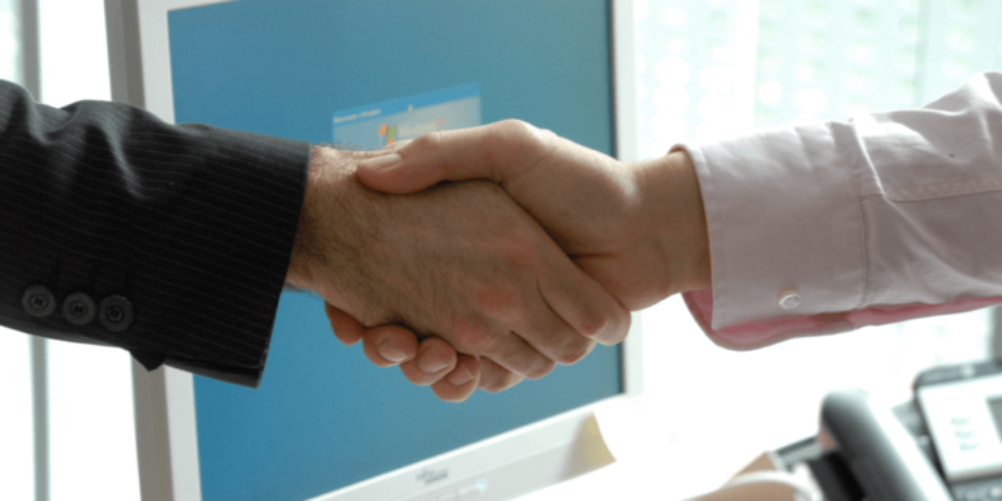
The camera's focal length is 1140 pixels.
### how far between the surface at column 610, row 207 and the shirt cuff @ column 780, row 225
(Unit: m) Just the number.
0.080

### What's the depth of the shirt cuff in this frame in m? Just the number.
0.520

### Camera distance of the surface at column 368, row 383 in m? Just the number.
0.590

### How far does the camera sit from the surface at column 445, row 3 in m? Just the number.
0.578

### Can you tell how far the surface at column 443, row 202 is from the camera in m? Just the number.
0.554

